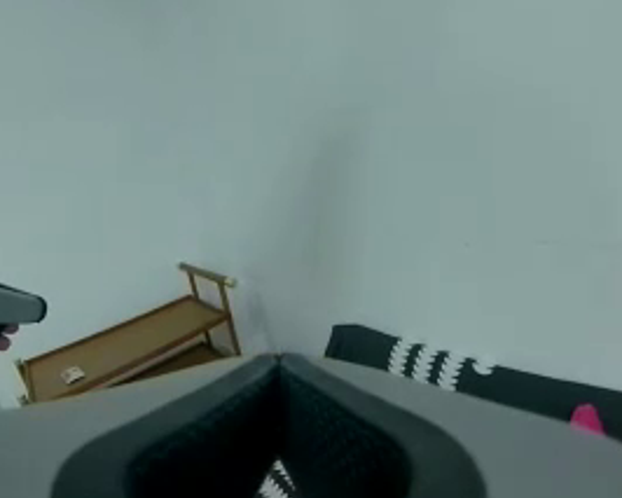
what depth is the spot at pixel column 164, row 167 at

129.9 cm

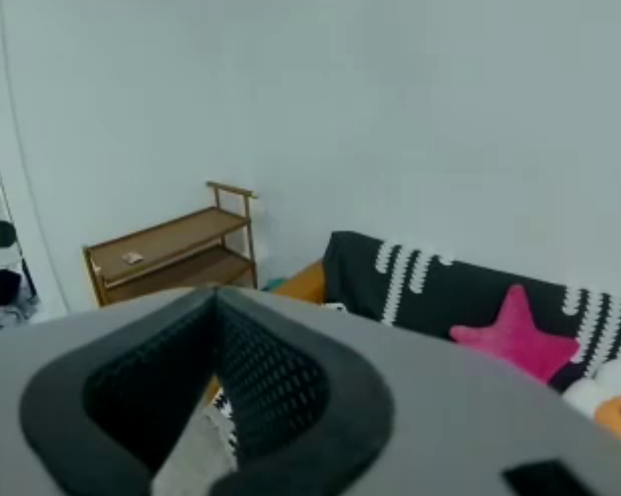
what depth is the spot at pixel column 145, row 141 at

115.5 cm

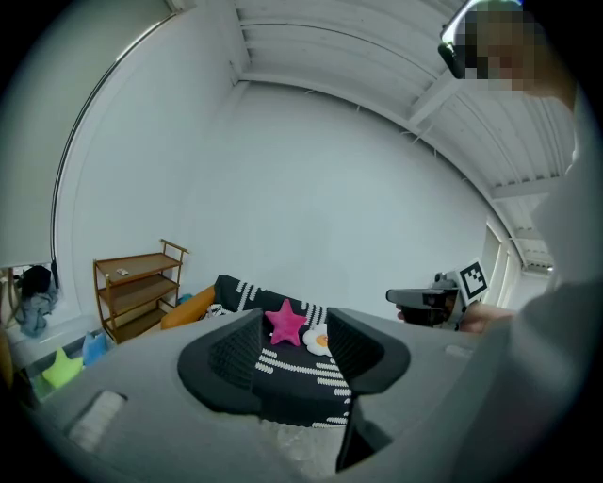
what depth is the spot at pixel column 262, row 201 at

124.6 cm

